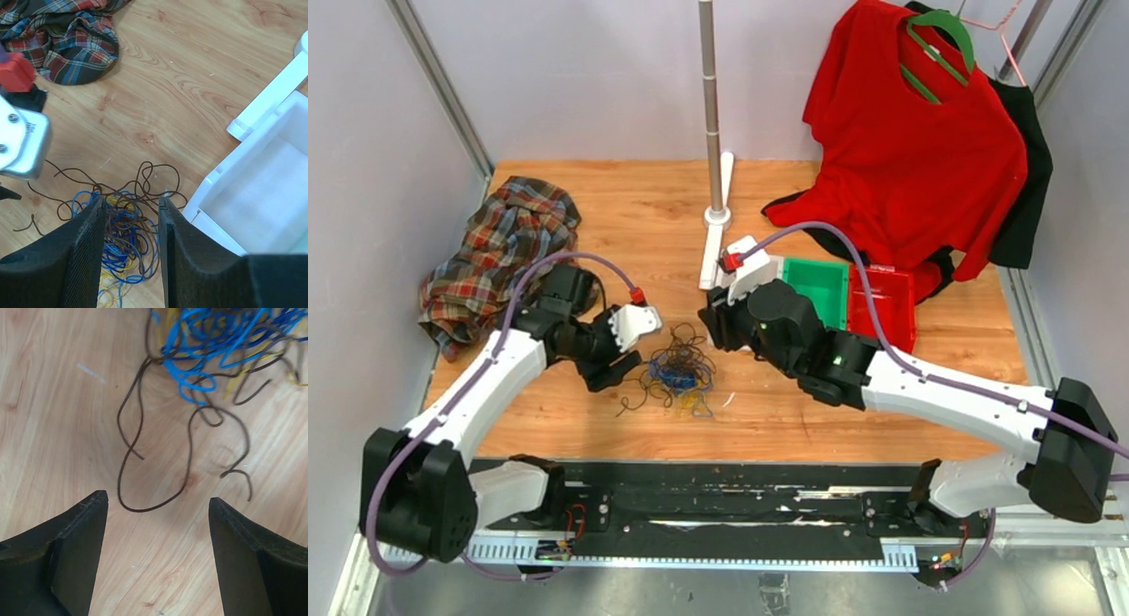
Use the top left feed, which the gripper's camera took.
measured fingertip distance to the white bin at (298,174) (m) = 0.287
